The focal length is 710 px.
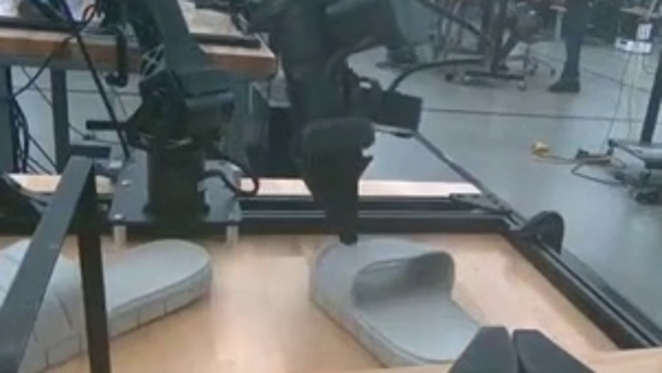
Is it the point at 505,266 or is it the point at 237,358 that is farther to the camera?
the point at 505,266

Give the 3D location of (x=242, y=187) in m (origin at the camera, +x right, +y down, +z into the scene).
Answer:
(-0.092, 0.003, 0.798)

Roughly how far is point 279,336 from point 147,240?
21.8 cm

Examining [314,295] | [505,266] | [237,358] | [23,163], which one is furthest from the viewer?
[23,163]

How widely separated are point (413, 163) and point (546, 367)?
3.461m

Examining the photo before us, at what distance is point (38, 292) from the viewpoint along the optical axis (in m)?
0.236

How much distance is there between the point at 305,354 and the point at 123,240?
10.26 inches

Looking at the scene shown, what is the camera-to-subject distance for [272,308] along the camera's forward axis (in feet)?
1.971

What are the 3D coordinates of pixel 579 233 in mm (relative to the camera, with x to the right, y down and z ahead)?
(1097, 204, 3001)

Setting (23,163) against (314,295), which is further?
(23,163)

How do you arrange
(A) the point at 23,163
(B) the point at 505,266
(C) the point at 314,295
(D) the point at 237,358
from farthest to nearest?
(A) the point at 23,163 > (B) the point at 505,266 > (C) the point at 314,295 > (D) the point at 237,358

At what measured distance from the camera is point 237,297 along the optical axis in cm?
61.5

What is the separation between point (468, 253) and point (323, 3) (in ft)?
0.983

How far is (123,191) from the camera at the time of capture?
0.759 meters

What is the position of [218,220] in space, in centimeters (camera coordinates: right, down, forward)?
(-10.7, 3.5, 72.1)

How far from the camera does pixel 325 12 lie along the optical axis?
597 mm

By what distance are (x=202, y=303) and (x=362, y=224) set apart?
23.3cm

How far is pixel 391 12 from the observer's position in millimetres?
571

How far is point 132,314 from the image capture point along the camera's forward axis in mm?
548

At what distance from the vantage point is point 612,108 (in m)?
4.108

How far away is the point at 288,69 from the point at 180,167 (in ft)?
0.607

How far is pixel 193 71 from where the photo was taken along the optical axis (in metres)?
0.716

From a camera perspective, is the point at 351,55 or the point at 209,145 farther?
the point at 209,145
